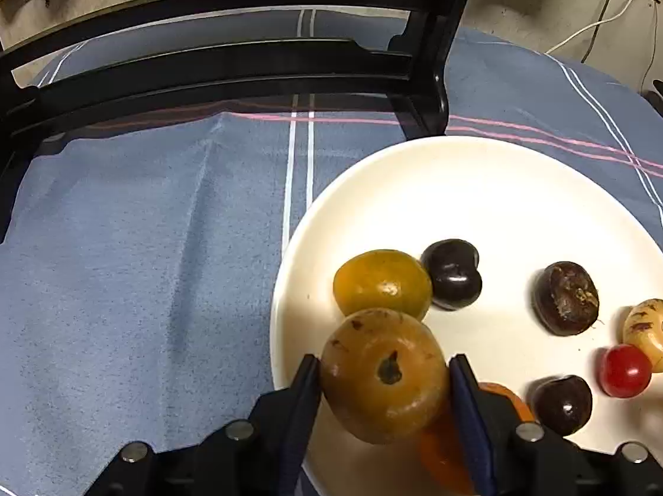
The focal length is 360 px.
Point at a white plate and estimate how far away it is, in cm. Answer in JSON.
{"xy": [526, 210], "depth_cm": 22.0}
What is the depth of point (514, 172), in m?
0.222
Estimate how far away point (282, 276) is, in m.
0.145
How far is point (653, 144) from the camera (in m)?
0.320
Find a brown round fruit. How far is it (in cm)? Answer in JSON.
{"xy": [384, 373], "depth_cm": 10.4}
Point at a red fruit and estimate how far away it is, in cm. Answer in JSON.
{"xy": [624, 370], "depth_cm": 15.5}
